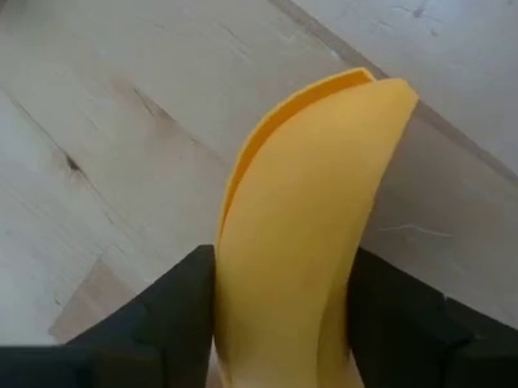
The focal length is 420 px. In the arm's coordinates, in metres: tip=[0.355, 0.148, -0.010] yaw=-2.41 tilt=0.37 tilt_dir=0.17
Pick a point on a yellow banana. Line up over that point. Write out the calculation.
Yellow banana: pixel (301, 213)
Spot straight below the gripper: (278, 260)
Error right in the picture ≈ 0.010 m
Error up in the picture ≈ 0.018 m
Picture right, in the arm's axes = (cos(yaw), sin(yaw)) = (cos(-2.41), sin(-2.41)) = (-0.744, -0.668)
Picture up, in the arm's axes = (-sin(yaw), cos(yaw)) = (0.668, -0.744)
Move = error right × picture right + error up × picture up = 0.010 × (-0.744, -0.668) + 0.018 × (0.668, -0.744) = (0.005, -0.020) m
Target = tip + move = (0.355, 0.148) + (0.005, -0.020) = (0.360, 0.128) m
Distance to move = √(0.005² + (-0.020)²) = 0.021 m
Lined up already (within 0.02 m)? 0.021 ≥ 0.02, so no
